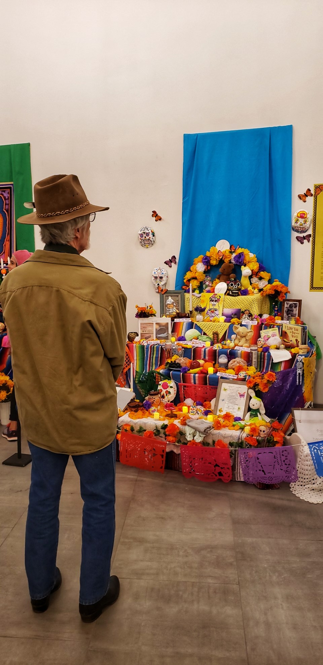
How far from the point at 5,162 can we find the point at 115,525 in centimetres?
410

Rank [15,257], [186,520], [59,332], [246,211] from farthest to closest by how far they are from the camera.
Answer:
[246,211] > [15,257] > [186,520] > [59,332]

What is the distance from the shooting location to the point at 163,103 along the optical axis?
4227mm

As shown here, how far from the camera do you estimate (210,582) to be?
1.81 meters

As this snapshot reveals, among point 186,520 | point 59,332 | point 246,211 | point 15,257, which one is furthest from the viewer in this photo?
point 246,211

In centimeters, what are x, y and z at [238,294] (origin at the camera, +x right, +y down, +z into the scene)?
(71, -35, 391)

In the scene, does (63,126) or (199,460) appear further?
(63,126)

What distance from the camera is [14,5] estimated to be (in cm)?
444

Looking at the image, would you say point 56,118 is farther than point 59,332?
Yes

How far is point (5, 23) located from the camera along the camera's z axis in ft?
14.7

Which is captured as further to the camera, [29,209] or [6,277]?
[29,209]

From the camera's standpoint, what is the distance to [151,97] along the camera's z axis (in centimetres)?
425

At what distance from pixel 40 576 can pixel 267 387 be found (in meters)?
1.98

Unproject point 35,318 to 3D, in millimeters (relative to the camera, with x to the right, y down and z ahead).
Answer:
(-402, -44, 1342)

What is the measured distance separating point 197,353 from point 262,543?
64.9 inches

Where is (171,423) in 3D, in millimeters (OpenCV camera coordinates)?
(66, 604, 2818)

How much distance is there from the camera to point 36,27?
441cm

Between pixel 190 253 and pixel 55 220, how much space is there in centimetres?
305

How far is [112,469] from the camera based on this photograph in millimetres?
1551

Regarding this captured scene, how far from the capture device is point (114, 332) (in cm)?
138

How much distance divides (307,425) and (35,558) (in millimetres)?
1924

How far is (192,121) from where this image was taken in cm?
420

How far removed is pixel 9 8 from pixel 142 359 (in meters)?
4.02
